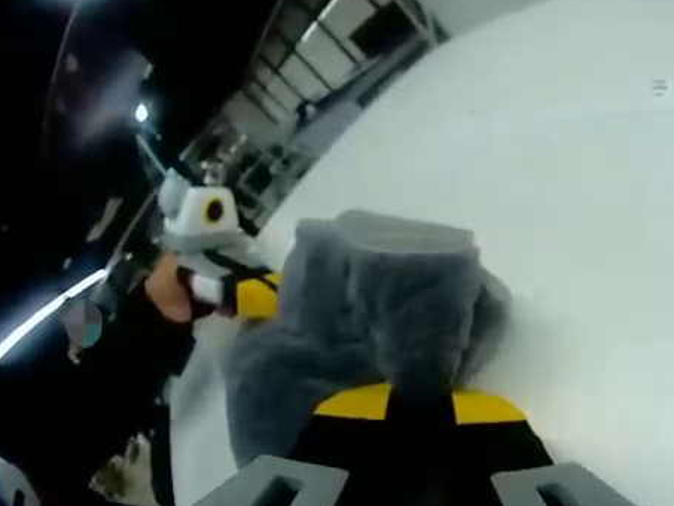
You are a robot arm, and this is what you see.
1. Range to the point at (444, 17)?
1881 millimetres
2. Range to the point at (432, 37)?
2030 millimetres
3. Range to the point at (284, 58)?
4559 millimetres
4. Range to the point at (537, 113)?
208 millimetres
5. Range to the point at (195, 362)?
519 millimetres
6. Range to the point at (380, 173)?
379 millimetres
